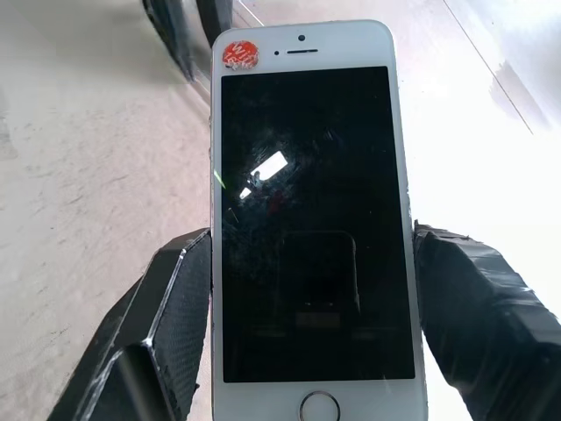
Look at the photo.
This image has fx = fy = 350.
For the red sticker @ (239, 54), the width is 1.2cm.
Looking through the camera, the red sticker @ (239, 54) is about 11.1cm away.
